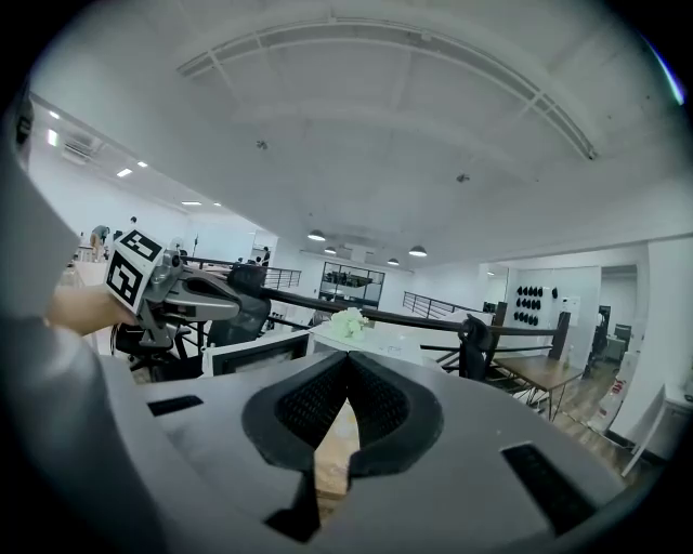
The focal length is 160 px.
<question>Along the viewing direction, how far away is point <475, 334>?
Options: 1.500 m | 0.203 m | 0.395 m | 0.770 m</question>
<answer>0.770 m</answer>
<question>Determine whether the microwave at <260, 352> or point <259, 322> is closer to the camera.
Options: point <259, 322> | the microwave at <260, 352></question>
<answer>the microwave at <260, 352></answer>
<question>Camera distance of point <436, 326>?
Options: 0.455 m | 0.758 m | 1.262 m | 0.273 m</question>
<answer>1.262 m</answer>
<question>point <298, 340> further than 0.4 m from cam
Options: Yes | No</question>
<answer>Yes</answer>
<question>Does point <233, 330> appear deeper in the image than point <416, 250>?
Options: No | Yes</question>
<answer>No</answer>
